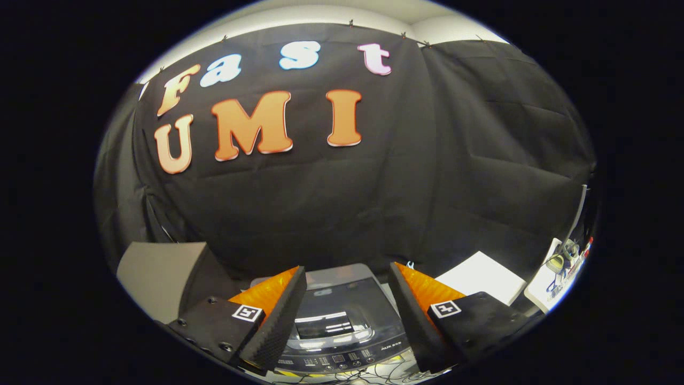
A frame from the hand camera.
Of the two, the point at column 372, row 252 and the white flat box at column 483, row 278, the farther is the point at column 372, row 252.
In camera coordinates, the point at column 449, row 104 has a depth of 734 mm.
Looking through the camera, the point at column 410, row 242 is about 1070 mm away.
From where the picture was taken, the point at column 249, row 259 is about 944 mm away.
